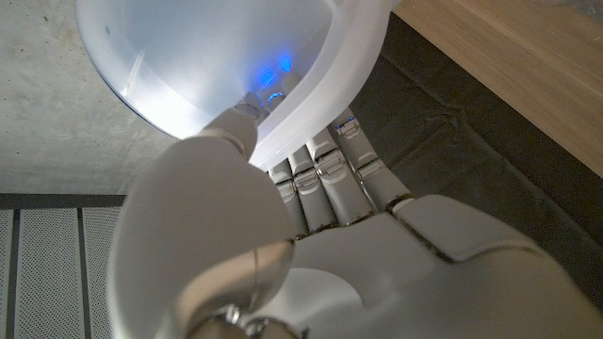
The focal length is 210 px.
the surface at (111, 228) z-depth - 1156 mm
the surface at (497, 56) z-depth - 384 mm
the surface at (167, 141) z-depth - 1177 mm
